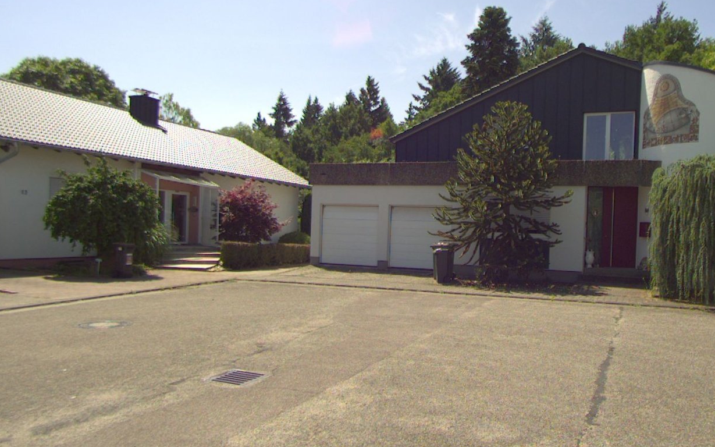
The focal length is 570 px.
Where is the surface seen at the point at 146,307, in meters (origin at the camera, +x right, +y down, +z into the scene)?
(-3.45, 1.34, 9.72)

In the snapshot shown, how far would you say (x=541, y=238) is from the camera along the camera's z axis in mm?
16145

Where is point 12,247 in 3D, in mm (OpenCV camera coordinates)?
(-10127, 695, 17728)

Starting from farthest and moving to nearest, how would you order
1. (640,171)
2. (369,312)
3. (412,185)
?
(412,185), (640,171), (369,312)

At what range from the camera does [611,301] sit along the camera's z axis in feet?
38.6

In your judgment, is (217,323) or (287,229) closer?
(217,323)

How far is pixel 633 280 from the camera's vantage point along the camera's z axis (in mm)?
15356

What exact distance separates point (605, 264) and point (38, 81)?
2517 inches

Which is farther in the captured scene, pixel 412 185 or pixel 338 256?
pixel 338 256

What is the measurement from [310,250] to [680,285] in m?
12.3

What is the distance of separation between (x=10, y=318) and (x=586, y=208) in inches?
607

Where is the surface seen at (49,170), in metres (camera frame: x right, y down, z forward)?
(-9.57, -1.57, 18.74)

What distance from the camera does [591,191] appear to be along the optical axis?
699 inches

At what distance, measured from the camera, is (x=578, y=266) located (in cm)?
1693

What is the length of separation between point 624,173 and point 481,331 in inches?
418

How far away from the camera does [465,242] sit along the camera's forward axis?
16.1 m

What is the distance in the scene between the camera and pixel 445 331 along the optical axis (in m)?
8.31

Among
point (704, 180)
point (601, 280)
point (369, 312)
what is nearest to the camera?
point (369, 312)

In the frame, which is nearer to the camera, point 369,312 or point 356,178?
point 369,312

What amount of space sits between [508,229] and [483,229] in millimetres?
737

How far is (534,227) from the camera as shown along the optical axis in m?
17.8

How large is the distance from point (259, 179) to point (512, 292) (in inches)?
705

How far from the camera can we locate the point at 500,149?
15998 millimetres
